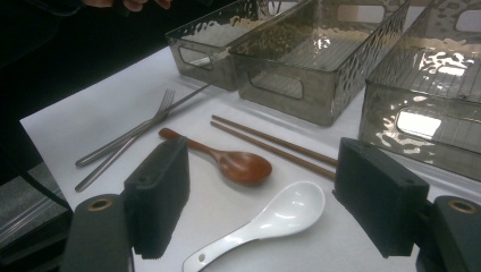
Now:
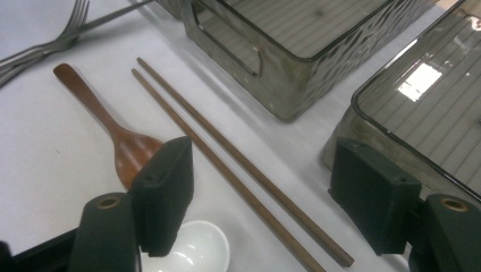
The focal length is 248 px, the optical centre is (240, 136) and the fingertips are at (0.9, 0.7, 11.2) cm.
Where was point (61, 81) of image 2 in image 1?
[165, 137]
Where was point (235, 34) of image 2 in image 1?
[281, 78]
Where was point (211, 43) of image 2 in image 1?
[263, 92]
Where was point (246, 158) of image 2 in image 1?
[309, 151]
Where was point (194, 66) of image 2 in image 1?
[251, 112]
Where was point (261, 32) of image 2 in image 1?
[301, 67]
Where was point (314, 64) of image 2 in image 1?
[336, 74]
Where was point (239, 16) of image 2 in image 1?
[285, 65]
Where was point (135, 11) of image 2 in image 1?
[200, 93]
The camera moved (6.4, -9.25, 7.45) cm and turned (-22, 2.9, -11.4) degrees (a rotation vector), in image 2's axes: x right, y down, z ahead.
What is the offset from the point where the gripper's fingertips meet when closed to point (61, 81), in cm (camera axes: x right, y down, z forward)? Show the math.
Match in image 1: (165, 137)
Lens distortion: small
With the camera's turn undone = (165, 137) rotated by (22, -2.9, 11.4) degrees = (155, 18)
Parallax in x = 155 - 61 = 94 px
Pixels from centre = 155 - 240 = -85 px
Depth = (focal length · move right - pixels from centre · move ahead) / parallax = (248 · 6.4 - (-85) · 7.45) / 94 = (1587.2 - (-633.25)) / 94 = 2220.45 / 94 = 23.6 cm
Right of the camera ≈ -17.2 cm
Down from the camera ≈ -5.3 cm
From the fingertips = (right, down, depth) - fingertips = (-17.2, -5.3, 23.6) - (0.9, 0.7, 11.2) = (-18.1, -6.0, 12.4) cm
Between the fingers? no
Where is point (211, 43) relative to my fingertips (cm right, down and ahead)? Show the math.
Match in image 1: (263, 92)
Lens distortion: small
With the camera's turn undone = (263, 92) rotated by (22, -2.9, 11.4) degrees = (273, -13)
Parallax in x = 273 - 211 = 62 px
Pixels from centre = 273 - 240 = 33 px
Depth = (focal length · move right - pixels from centre · move ahead) / parallax = (248 · 6.4 - 33 · 7.45) / 62 = (1587.2 - 245.85) / 62 = 1341.35 / 62 = 21.6 cm
Right of the camera = (x - centre x) · depth / focal length = (211 - 240) · 21.6 / 248 = -2.5 cm
Down from the camera = (y - centre y) · depth / focal length = (43 - 136) · 21.6 / 248 = -8.1 cm
From the fingertips = (right, down, depth) - fingertips = (-2.5, -8.1, 21.6) - (0.9, 0.7, 11.2) = (-3.4, -8.8, 10.4) cm
Between the fingers? no
